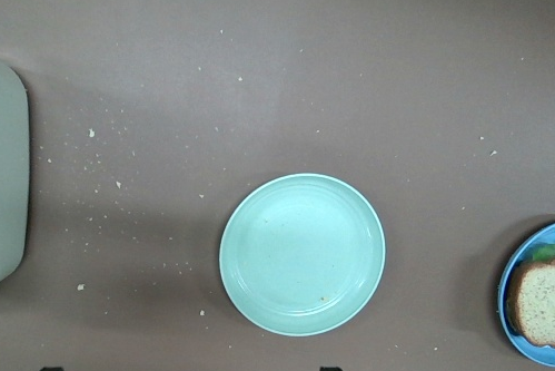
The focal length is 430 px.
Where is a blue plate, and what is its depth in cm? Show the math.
Location: (301, 252)
Edges: (220, 255), (384, 255)
Size in the image = 384 - 220 = 164 px
Actual size ~ 19.8 cm
Distance = focal length * actual size / size in the image = 430 * 19.8 / 164 = 51.9 cm
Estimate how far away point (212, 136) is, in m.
0.503
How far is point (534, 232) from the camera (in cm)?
54.5
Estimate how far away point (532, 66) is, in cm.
50.9
